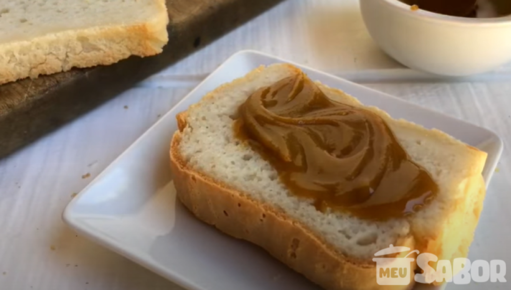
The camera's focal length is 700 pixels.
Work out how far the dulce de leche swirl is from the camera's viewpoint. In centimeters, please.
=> The depth is 23.9 cm.
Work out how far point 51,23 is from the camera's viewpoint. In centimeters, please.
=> 31.3 cm, roughly.
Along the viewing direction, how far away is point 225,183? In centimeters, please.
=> Looks like 24.3 cm.
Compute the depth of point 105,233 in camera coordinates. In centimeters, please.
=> About 23.6 cm from the camera.
